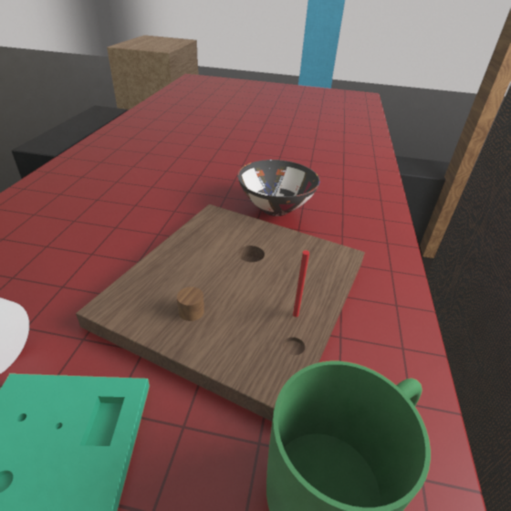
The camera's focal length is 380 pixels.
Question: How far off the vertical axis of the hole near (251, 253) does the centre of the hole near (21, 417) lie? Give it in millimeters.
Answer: 238 mm

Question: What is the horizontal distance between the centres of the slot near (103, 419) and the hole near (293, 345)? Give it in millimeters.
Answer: 148 mm

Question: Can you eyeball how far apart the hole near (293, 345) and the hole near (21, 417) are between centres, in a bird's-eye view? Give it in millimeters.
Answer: 199 mm

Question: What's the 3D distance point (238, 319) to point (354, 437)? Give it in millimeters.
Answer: 128 mm

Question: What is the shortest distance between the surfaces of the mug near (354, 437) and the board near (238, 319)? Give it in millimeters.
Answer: 7 mm

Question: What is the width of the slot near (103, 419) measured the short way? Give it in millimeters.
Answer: 19 mm

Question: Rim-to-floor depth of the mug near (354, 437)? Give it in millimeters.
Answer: 76 mm

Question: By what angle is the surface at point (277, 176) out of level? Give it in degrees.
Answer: 56°

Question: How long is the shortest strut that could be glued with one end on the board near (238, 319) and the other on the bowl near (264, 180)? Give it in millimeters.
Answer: 20 mm

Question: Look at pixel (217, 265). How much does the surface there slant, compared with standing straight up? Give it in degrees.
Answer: 90°

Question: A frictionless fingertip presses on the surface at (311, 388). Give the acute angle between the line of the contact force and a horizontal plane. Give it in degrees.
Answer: 0°

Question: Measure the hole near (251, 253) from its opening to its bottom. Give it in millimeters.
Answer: 14 mm

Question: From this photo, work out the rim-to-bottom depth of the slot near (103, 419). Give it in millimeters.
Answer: 9 mm

